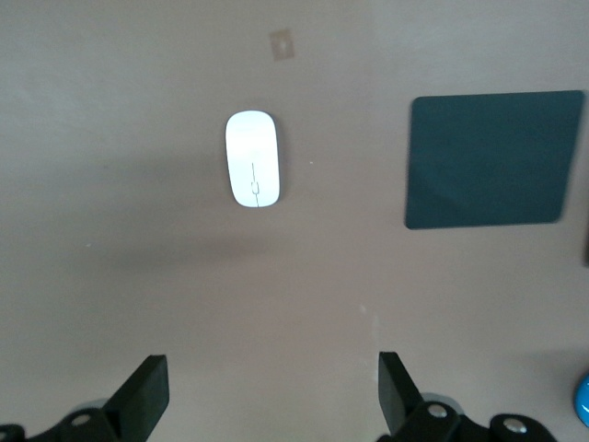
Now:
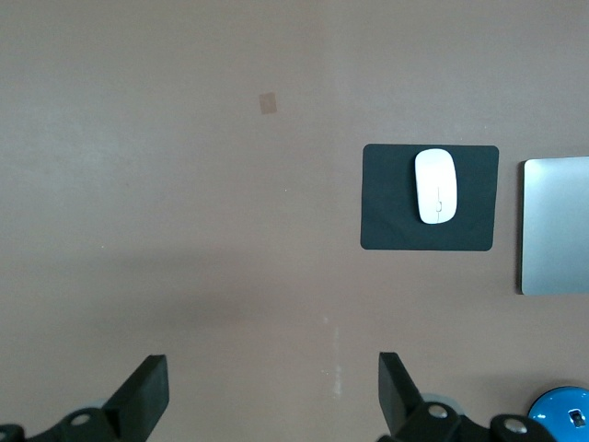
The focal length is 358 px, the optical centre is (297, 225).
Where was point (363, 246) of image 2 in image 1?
[407, 225]
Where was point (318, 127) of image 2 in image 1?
[352, 77]
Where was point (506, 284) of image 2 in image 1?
[572, 258]
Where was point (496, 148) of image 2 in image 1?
[580, 93]
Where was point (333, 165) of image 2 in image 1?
[372, 127]
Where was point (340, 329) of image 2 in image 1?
[380, 317]
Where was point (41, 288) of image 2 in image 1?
[22, 298]
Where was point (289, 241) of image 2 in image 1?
[318, 225]
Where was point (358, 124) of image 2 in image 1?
[405, 70]
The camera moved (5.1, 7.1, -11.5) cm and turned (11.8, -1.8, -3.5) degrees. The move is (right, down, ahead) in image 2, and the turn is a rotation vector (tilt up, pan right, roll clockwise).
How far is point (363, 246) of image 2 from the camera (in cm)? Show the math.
Same point in image 1: (407, 225)
Lens distortion: small
Corrected for the turn = (407, 225) rotated by (-11.8, 1.8, 3.5) degrees = (420, 308)
Parallax in y = 308 - 246 = 62 px
Pixels from centre = 308 - 225 = 83 px
Depth = (focal length * move down - pixels from centre * move ahead) / parallax = (358 * 7.1 - 83 * (-11.5)) / 62 = (2541.8 - (-954.5)) / 62 = 3496.3 / 62 = 56.4 cm
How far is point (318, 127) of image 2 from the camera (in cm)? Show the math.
Same point in image 1: (352, 77)
Lens distortion: small
Corrected for the turn = (352, 77) rotated by (-11.8, 1.8, 3.5) degrees = (366, 161)
Parallax in x = 366 - 318 = 48 px
Pixels from centre = 366 - 297 = 69 px
Depth = (focal length * move right - pixels from centre * move ahead) / parallax = (358 * 5.1 - 69 * (-11.5)) / 48 = (1825.8 - (-793.5)) / 48 = 2619.3 / 48 = 54.6 cm
